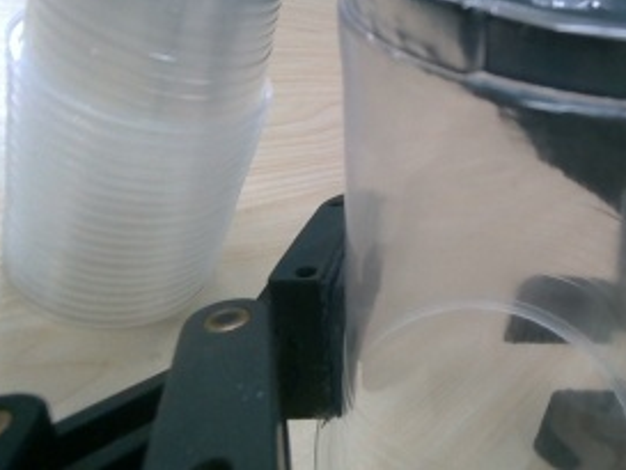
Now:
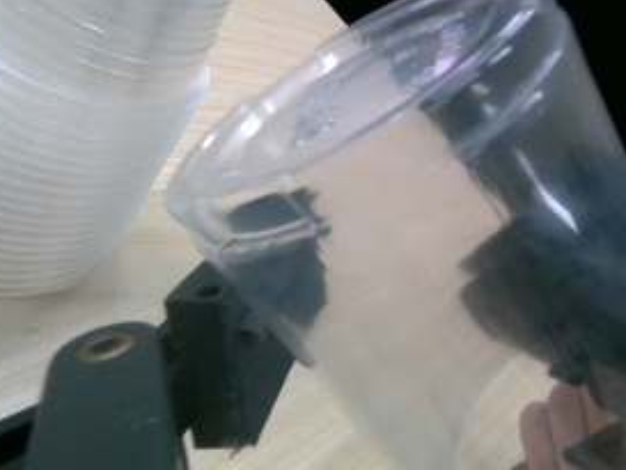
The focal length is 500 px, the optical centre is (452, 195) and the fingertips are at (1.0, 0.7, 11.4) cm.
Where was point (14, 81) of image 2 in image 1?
[101, 123]
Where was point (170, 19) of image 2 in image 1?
[228, 35]
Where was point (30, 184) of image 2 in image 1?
[130, 219]
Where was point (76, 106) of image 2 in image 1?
[158, 137]
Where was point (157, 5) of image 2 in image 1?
[213, 23]
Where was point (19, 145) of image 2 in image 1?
[115, 183]
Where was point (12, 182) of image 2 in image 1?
[114, 219]
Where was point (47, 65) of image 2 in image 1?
[126, 101]
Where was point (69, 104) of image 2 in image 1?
[151, 136]
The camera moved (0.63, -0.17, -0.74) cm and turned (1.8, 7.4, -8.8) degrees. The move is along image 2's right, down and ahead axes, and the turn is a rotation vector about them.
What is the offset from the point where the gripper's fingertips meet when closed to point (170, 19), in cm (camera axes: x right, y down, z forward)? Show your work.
Match in image 1: (228, 35)
Lens distortion: small
Without the rotation = (228, 35) rotated by (-1.8, -7.4, 8.8) degrees = (177, 3)
Shift in y = 3 - 19 = -16 px
Pixels from centre = 3 - 195 = -192 px
Depth = (focal length × move down - pixels from centre × move ahead) / shift = (500 × (-0.17) - (-192) × (-0.74)) / (-16) = (-85 - 142.08) / (-16) = -227.08 / (-16) = 14.2 cm
Right of the camera = (x - centre x) × depth / focal length = (170 - 452) × 14.2 / 500 = -8.0 cm
Down from the camera = (y - centre y) × depth / focal length = (19 - 195) × 14.2 / 500 = -5.0 cm
From the fingertips = (right, down, depth) - fingertips = (-8.0, -5.0, 14.2) - (1.0, 0.7, 11.4) = (-9.0, -5.7, 2.8) cm
Between the fingers? no
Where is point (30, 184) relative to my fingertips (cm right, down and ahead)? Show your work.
Match in image 1: (130, 219)
Lens distortion: small
Without the rotation = (130, 219) rotated by (-1.8, -7.4, 8.8) degrees = (29, 178)
Shift in y = 178 - 184 = -6 px, too small to triangulate
Depth ≈ 15.1 cm
Right of the camera ≈ -12.9 cm
Down from the camera ≈ -0.3 cm
From the fingertips = (right, down, depth) - fingertips = (-12.9, -0.3, 15.1) - (1.0, 0.7, 11.4) = (-13.9, -1.0, 3.7) cm
Between the fingers? no
